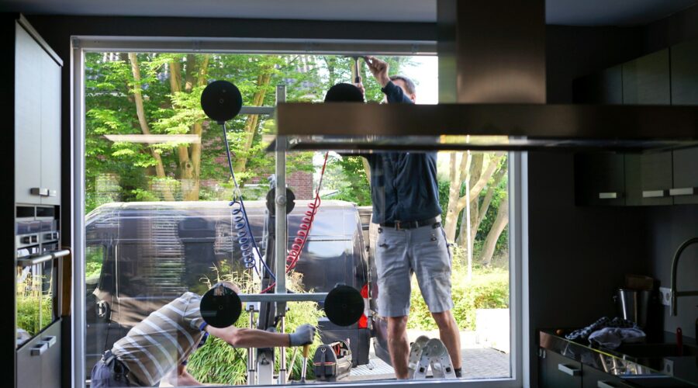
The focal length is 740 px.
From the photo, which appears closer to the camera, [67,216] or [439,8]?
[439,8]

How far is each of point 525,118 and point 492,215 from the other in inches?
94.1

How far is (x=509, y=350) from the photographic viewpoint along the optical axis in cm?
443

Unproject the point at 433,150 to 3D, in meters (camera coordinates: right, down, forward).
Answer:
(0.29, -0.15, 2.55)

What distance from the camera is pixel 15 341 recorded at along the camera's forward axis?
315 cm

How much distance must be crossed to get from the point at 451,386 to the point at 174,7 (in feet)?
8.62

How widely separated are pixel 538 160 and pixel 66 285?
272cm

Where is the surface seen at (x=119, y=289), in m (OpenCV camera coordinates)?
(-1.29, 0.53, 4.13)

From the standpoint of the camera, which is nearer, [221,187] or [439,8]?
[439,8]

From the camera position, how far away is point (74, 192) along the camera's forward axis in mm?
4059

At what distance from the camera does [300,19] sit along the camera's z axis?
13.7ft

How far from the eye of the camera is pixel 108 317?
4.12 meters

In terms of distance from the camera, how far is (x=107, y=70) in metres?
4.16

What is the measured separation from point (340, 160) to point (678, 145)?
2168mm

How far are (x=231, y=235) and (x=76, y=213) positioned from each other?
33.6 inches

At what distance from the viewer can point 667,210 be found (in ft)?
13.7

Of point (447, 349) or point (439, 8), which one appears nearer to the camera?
point (439, 8)

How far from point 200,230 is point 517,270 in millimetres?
1880

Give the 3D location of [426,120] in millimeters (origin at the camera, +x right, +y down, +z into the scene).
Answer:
(216, -205, 2062)

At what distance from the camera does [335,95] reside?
412 cm

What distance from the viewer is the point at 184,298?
4.15 m
